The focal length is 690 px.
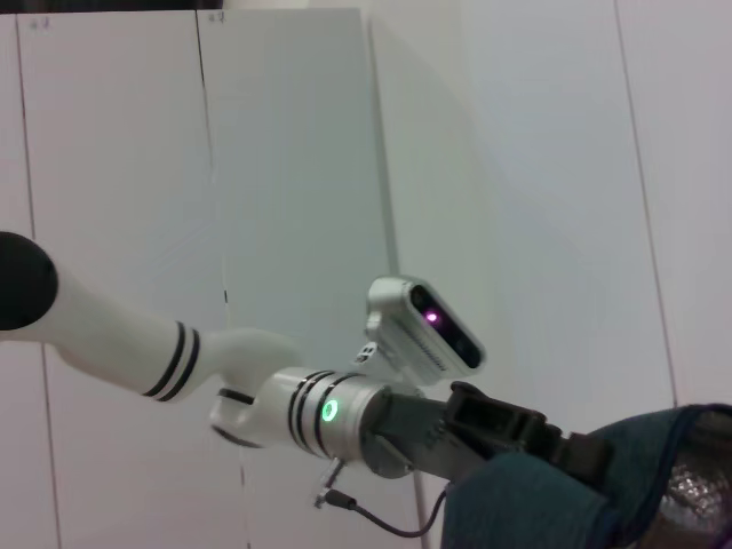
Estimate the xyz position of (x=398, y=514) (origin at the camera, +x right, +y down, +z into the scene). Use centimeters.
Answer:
(5.2, 49.4, 144.9)

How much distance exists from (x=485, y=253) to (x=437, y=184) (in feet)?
0.64

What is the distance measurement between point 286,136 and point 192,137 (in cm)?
19.0

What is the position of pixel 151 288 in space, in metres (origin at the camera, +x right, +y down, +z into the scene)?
(-0.450, 0.024, 1.408)

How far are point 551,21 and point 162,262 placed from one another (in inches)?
35.75

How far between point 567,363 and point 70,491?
105.3cm

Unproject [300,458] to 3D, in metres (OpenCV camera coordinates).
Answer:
(-0.152, 0.376, 1.440)

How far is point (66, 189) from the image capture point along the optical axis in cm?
139.9

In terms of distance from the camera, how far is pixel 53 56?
139.7 centimetres

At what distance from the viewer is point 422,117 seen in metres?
1.21

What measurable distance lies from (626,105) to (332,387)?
47.3cm

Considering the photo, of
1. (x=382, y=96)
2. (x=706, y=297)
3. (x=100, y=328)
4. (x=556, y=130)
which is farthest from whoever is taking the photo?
(x=382, y=96)

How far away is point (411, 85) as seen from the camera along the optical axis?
48.94 inches

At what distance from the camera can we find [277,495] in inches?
56.43

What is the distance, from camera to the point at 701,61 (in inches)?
24.54

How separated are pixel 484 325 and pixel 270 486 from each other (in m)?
0.64

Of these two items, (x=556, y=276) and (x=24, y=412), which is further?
(x=24, y=412)

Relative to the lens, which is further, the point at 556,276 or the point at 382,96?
the point at 382,96

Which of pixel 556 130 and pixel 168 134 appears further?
pixel 168 134

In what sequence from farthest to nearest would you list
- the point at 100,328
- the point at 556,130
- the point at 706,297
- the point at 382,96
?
the point at 382,96
the point at 556,130
the point at 706,297
the point at 100,328

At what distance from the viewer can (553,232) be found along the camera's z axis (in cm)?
86.6

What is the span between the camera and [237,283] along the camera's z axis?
1.42 metres

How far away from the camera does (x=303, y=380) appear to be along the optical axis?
464mm
